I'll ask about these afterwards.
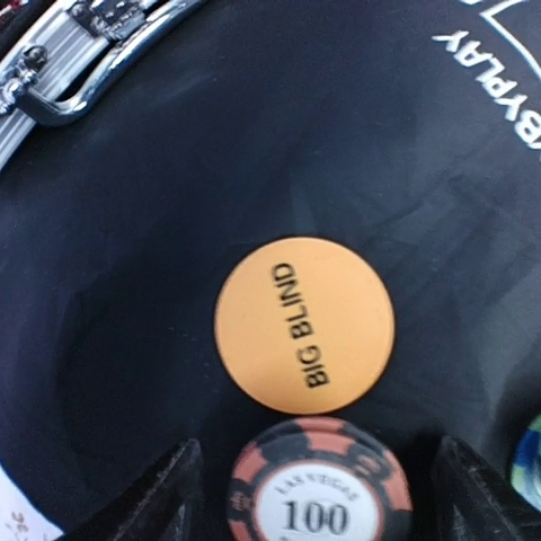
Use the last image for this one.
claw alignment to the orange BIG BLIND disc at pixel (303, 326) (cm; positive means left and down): (+0, -3)
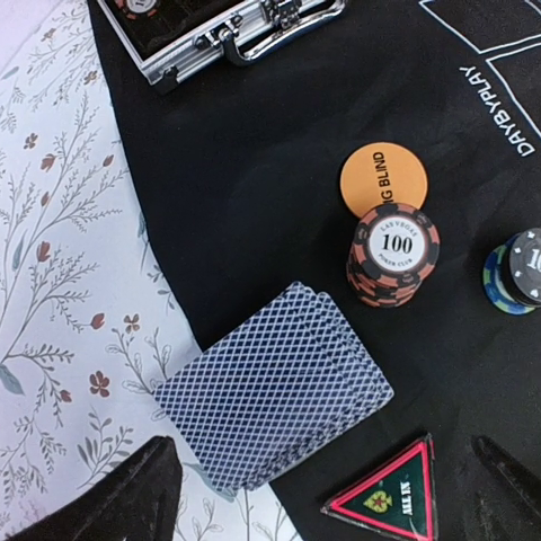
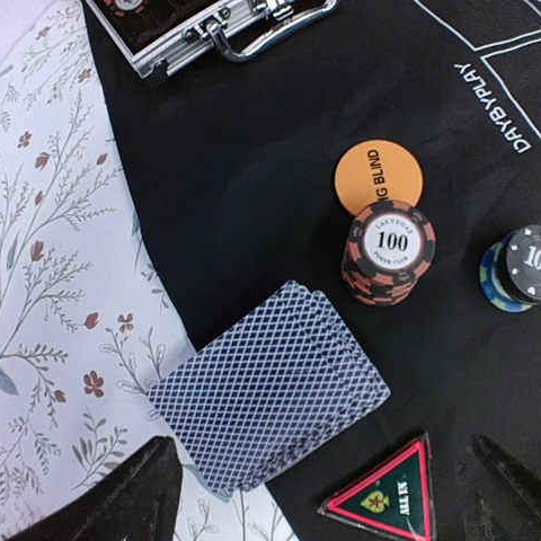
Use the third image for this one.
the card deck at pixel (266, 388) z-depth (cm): 17
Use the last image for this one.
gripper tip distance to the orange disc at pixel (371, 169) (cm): 16
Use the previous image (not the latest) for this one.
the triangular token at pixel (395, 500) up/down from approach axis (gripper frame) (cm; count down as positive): +10
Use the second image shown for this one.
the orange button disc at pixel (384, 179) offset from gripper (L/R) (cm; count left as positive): -4
